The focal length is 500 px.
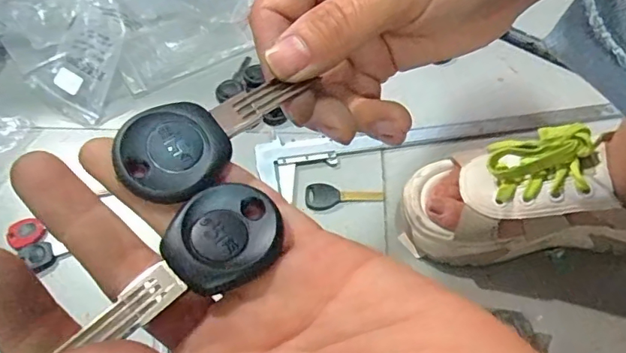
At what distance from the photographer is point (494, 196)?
0.405 metres

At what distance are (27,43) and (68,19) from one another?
53 millimetres

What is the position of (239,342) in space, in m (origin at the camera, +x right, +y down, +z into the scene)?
(-0.019, 0.042, 0.127)

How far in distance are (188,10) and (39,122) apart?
0.215 metres

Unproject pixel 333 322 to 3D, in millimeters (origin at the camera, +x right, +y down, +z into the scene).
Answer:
(5, 36, 124)

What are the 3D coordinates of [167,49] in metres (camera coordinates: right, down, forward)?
(-0.169, -0.147, 0.580)

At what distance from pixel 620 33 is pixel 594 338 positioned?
1.012ft

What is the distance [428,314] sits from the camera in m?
0.116

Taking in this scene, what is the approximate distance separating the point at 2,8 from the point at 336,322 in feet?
1.995

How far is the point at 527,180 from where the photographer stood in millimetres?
394

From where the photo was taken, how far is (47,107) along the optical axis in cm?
54.1

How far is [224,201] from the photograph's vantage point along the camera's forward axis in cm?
14.1

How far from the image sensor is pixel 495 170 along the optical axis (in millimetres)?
409

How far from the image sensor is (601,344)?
41.1 cm

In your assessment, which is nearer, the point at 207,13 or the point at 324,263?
the point at 324,263

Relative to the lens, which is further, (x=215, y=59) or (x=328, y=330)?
(x=215, y=59)

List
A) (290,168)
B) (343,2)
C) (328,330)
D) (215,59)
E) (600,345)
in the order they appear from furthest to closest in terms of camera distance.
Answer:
(215,59) > (290,168) > (600,345) > (343,2) > (328,330)

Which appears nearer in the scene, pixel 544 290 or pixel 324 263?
pixel 324 263

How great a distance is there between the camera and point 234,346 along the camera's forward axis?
0.126 metres

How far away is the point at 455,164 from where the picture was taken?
455mm

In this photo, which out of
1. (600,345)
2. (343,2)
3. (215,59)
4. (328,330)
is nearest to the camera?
(328,330)

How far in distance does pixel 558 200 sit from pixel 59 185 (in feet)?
1.166

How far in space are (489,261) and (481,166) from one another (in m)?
0.086
